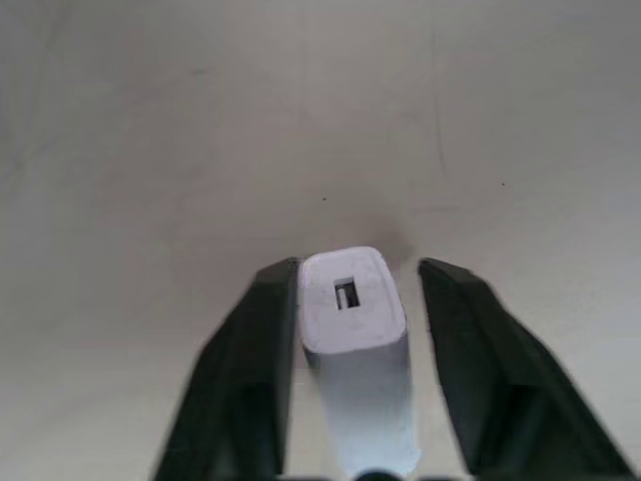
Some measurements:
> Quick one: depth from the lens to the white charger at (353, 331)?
8.7 centimeters
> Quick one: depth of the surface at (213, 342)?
7.3 centimeters
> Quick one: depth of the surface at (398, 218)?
10.8 centimeters
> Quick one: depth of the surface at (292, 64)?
9.1 centimeters
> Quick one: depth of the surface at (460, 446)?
8.5 centimeters
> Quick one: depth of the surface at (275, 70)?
9.2 centimeters
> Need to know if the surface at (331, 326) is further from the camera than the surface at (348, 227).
nope
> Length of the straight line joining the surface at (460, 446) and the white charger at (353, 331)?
3.4 centimeters
